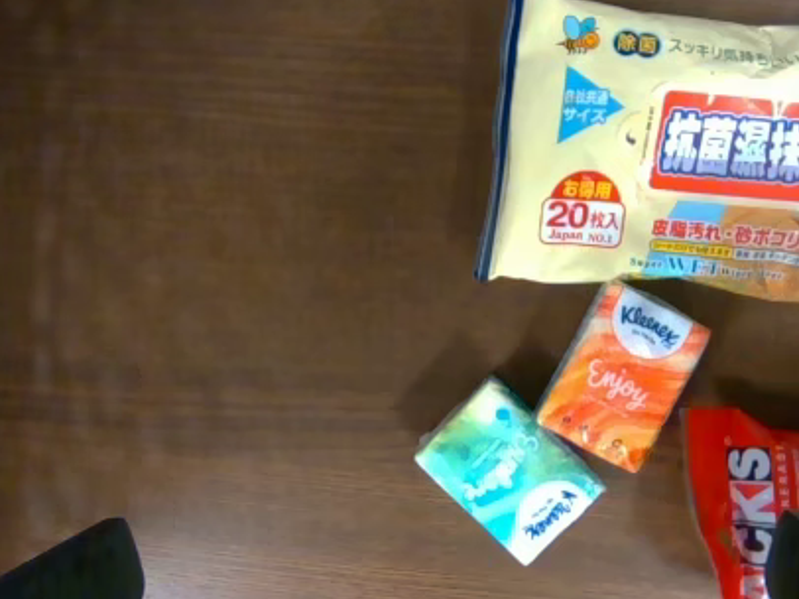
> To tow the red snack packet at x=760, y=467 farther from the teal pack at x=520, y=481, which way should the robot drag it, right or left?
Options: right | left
right
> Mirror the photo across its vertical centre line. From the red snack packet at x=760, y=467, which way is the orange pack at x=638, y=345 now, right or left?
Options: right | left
right
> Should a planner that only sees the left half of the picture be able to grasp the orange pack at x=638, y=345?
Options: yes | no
no
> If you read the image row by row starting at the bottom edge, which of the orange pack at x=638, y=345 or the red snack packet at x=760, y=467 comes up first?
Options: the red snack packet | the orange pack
the red snack packet
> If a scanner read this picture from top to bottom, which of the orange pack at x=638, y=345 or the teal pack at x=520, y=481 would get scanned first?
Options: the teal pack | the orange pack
the orange pack
